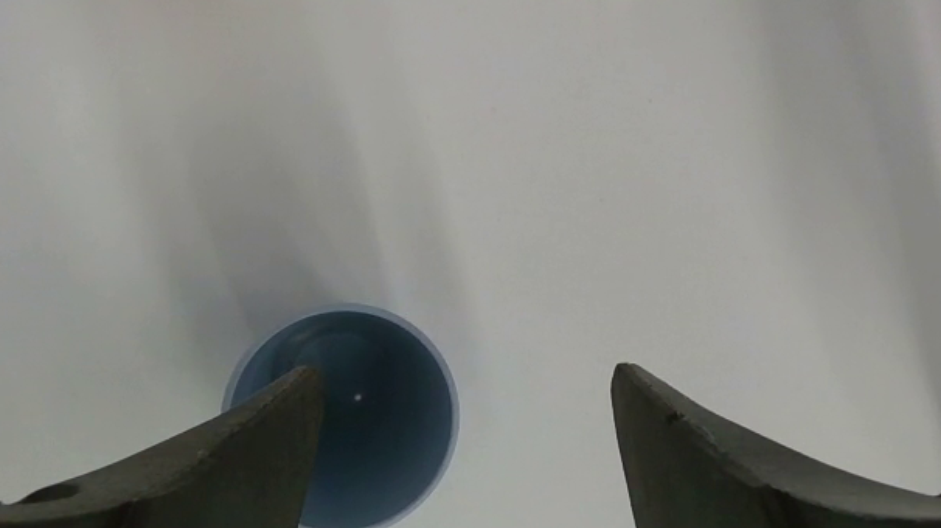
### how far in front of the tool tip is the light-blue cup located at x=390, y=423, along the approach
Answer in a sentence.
The gripper's remaining advance to be level with the light-blue cup located at x=390, y=423 is 5.7 centimetres.

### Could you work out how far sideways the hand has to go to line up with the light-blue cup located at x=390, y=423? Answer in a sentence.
The left/right displacement of the light-blue cup located at x=390, y=423 relative to the tool tip is 3.6 centimetres to the left.

